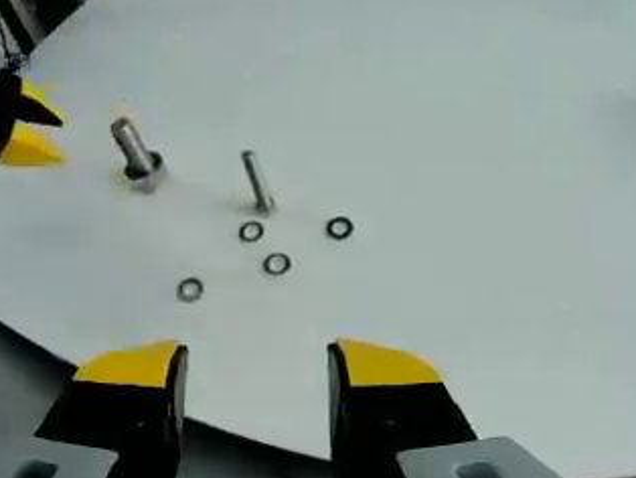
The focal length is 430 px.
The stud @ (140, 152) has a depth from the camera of 32.1 cm.
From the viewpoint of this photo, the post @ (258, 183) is 29.2 cm away.
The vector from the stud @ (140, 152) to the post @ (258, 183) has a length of 11.0 cm.
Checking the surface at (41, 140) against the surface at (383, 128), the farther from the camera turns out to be the surface at (383, 128).
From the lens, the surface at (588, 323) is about 23.9 cm away.
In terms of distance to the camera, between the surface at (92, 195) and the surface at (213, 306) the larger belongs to the surface at (92, 195).
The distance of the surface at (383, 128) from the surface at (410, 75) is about 7.8 cm.
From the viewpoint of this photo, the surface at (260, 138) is 36.2 cm away.
